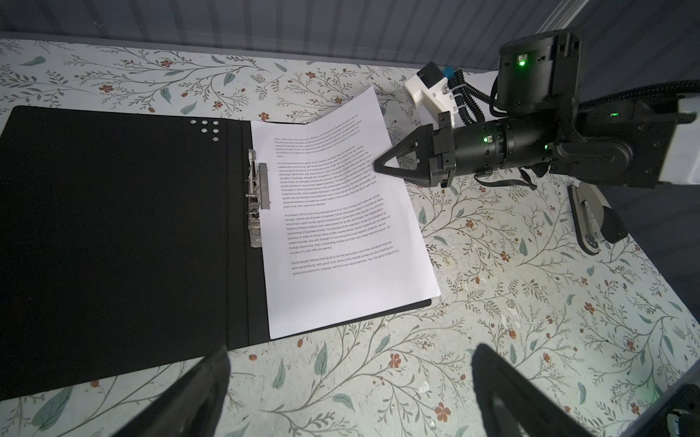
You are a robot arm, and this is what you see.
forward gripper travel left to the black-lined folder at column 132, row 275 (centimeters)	14.7
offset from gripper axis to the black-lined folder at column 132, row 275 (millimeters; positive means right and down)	(-227, 78)
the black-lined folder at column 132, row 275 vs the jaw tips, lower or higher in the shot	higher
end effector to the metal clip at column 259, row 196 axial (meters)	0.246
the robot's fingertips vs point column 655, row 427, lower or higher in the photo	higher
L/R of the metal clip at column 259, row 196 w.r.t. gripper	left
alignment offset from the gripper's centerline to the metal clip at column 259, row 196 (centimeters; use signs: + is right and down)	(-11.8, 3.5)
